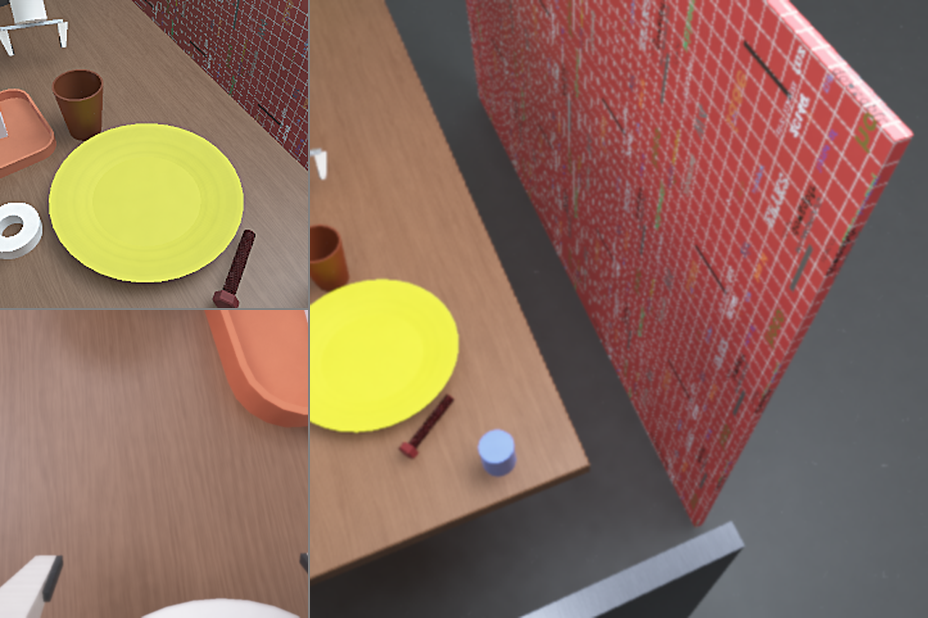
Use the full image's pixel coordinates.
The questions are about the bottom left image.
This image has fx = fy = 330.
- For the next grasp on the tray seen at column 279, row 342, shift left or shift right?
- Right.
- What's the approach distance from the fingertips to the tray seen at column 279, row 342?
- Approximately 9.5 cm.
